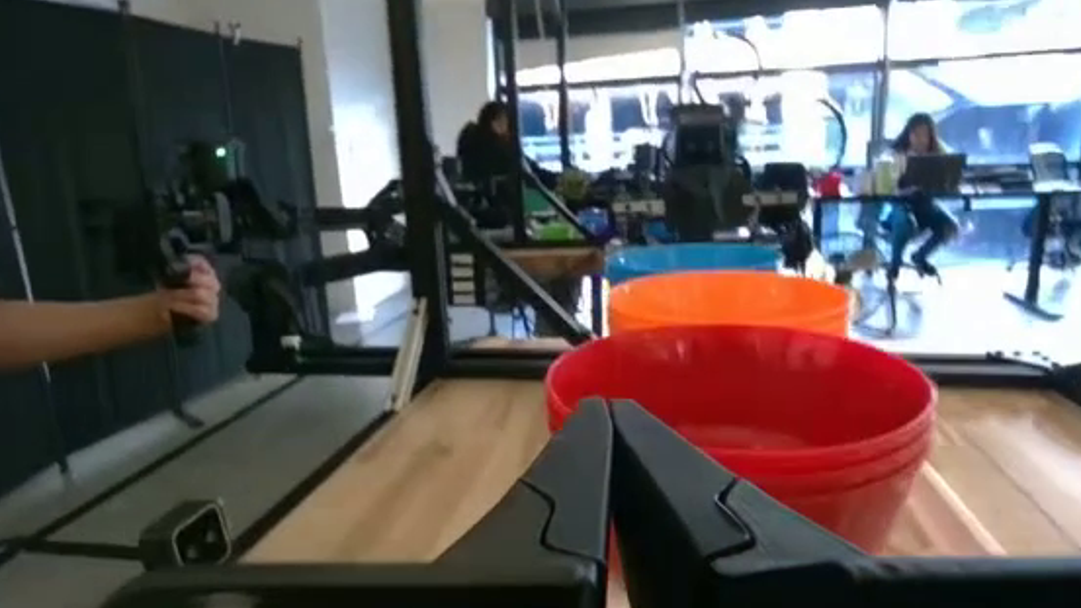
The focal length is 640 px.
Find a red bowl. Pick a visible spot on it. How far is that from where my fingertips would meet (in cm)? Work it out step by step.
Where the fingertips would meet: pixel (622, 433), depth ≈ 10.9 cm
Red bowl: pixel (743, 423), depth ≈ 25.8 cm
Forward = object depth - fingertip depth = 25.8 - 10.9 = 14.9 cm
Right of the fingertips ≈ 6.4 cm
Down from the fingertips ≈ 2.1 cm
Straight-line distance = sqrt(forward^2 + right^2 + down^2) = sqrt(14.9^2 + 6.4^2 + 2.1^2) = 16.4 cm
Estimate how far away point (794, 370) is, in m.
0.254
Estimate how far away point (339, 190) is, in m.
3.525
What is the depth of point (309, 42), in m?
3.386
